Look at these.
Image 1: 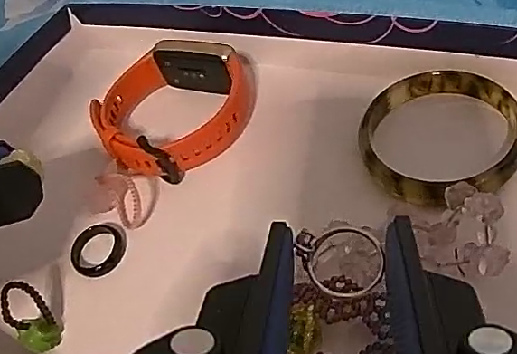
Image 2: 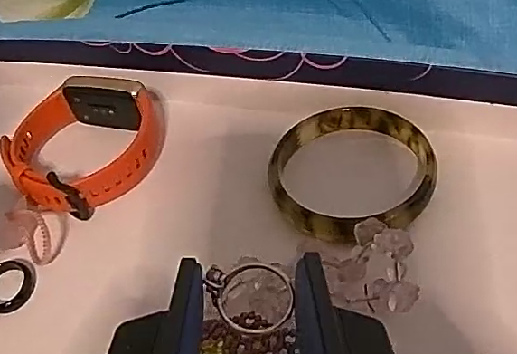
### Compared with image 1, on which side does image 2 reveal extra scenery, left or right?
right

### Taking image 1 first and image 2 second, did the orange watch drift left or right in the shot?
left

